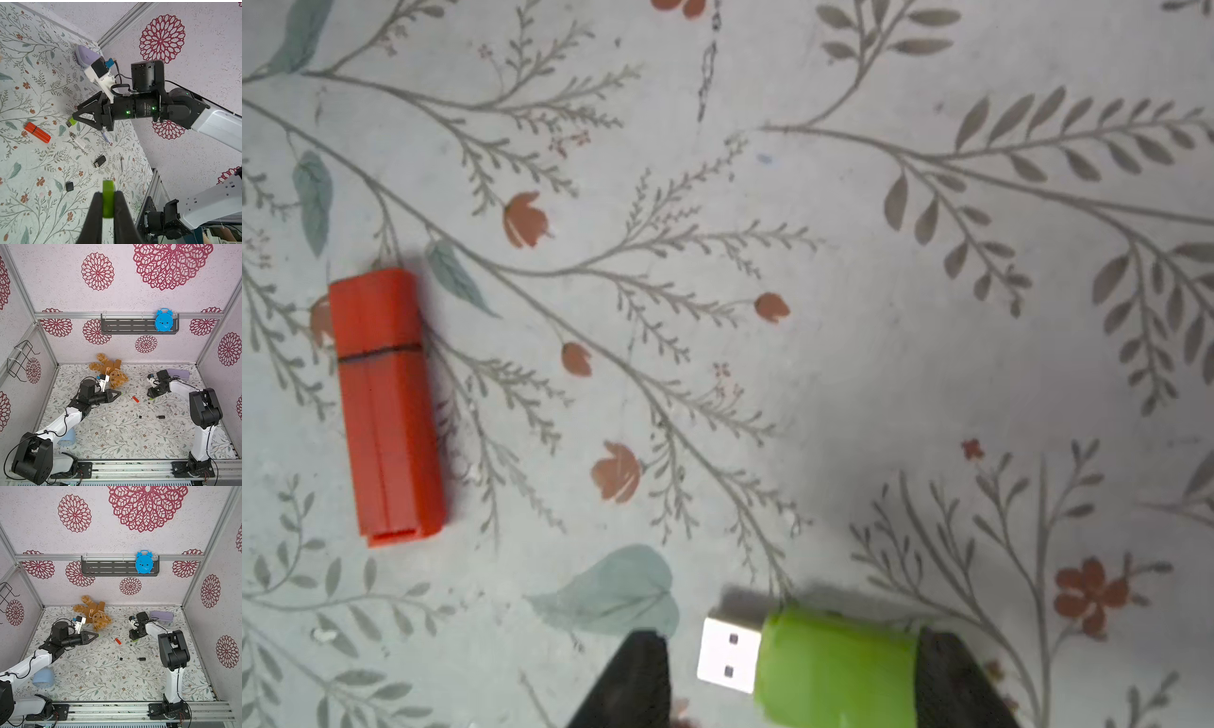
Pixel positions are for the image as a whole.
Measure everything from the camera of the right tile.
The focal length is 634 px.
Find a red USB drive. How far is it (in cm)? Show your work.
Position in the image: (384, 405)
Endpoints: (342, 413), (431, 401)
Size in the image = sqrt((431 - 342)**2 + (413 - 401)**2) = 90 px
Actual size ~ 1.9 cm
Distance = focal length * actual size / size in the image = 634 * 1.9 / 90 = 13.4 cm
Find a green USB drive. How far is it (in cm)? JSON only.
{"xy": [825, 684], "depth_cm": 12.1}
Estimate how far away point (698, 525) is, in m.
0.13
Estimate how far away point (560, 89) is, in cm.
14.1
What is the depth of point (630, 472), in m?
0.14
